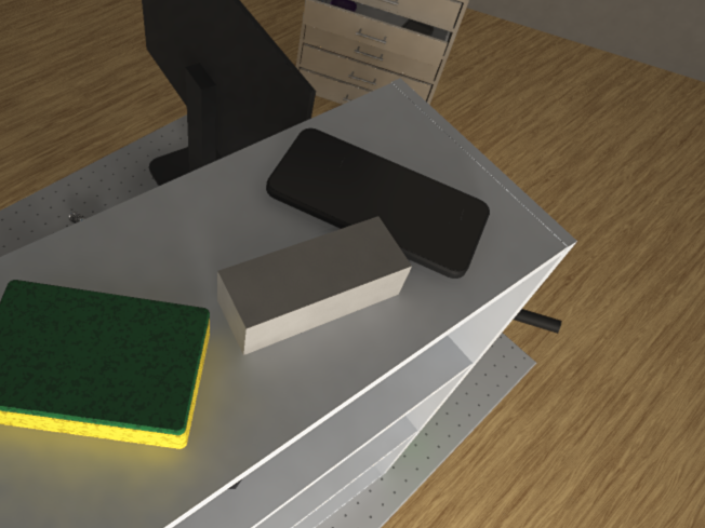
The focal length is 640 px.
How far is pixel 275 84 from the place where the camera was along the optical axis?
80.6cm

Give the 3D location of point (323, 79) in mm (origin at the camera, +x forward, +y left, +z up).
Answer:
(2626, 120, 758)

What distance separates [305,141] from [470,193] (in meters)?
0.128

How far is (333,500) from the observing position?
925 mm

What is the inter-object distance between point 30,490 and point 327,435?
0.290 m

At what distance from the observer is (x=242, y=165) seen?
458mm

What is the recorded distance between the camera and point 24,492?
12.34 inches

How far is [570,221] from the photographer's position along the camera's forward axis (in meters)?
2.580

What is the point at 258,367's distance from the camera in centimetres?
37.5

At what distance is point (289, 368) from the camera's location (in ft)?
1.241

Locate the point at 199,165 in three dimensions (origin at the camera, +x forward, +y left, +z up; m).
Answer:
(1.108, 0.268, 0.173)

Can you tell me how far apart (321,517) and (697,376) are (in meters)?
1.843

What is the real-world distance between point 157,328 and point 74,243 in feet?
0.328

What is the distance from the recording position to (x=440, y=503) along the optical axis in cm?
187.2

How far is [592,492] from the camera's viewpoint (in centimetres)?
198.0

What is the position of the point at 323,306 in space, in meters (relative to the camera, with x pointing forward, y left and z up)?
(0.377, 0.017, -0.025)

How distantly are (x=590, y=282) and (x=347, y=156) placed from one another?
2152 millimetres
